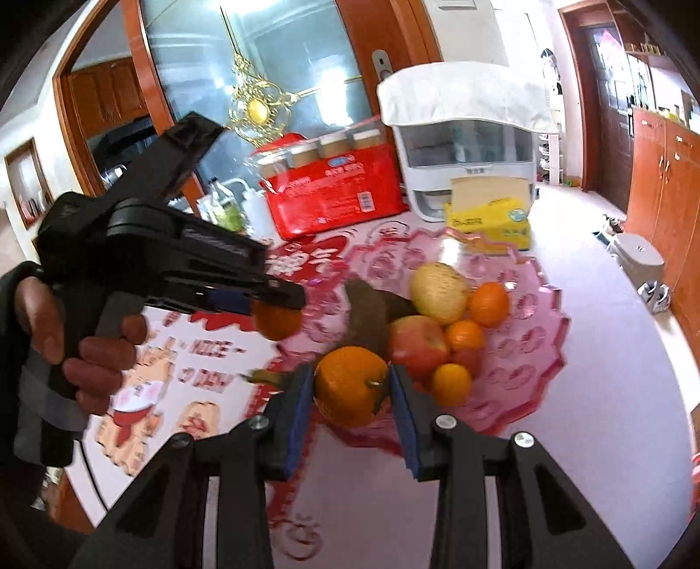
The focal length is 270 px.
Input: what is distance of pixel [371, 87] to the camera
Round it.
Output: about 47 cm
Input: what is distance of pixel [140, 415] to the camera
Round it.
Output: about 30 cm
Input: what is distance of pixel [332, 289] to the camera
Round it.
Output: about 32 cm
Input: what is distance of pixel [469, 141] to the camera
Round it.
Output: about 36 cm
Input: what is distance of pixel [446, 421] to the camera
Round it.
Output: about 8 cm
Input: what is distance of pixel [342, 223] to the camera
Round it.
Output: about 55 cm
